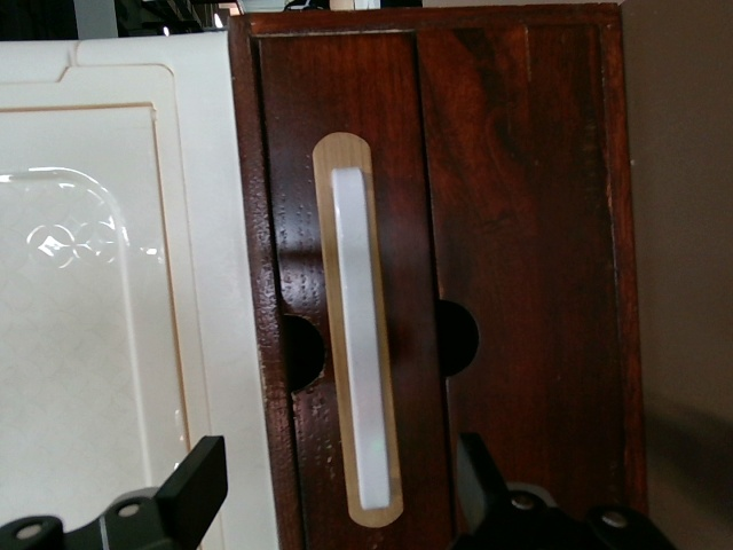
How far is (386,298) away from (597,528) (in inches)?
5.94

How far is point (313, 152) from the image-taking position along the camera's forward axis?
0.225 metres

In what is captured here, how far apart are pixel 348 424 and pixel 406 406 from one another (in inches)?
1.25

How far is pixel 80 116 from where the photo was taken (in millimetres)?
219

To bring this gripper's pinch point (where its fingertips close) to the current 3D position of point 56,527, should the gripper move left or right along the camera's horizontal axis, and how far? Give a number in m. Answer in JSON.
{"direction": "left", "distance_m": 0.057}

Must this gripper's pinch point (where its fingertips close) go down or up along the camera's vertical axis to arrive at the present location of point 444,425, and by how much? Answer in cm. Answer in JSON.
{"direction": "down", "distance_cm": 2.5}

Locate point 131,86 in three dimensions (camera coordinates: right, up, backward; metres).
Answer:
(-0.119, 0.097, -0.220)

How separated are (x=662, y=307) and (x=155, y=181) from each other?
0.862ft

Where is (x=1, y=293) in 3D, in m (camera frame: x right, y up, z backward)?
(-0.186, -0.006, -0.223)

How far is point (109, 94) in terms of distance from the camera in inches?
8.63

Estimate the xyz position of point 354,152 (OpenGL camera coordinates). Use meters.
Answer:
(-0.008, 0.065, -0.225)

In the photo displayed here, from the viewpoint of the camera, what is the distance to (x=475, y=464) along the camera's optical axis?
0.125 meters

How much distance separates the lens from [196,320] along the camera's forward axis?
0.229 metres

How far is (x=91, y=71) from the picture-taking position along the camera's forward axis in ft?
0.715

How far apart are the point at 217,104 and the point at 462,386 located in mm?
193

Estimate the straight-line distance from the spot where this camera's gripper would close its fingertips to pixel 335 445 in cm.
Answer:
8.2

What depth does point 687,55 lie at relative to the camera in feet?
0.635

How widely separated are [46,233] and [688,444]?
0.332m

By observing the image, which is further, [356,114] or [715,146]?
[356,114]

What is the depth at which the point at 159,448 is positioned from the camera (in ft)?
0.763

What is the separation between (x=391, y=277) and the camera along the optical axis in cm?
23.2

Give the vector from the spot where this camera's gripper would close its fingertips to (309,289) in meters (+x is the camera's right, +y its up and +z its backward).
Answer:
(-0.019, 0.048, -0.067)

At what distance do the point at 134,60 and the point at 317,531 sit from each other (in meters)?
0.263

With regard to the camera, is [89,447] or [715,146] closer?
[715,146]
